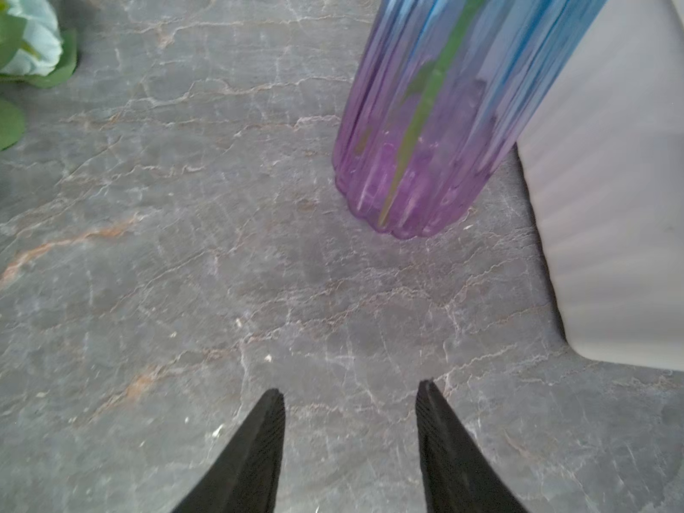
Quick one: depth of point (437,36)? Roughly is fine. about 11 centimeters
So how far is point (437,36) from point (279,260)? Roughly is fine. about 16 centimeters
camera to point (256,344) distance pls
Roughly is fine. about 20 centimeters
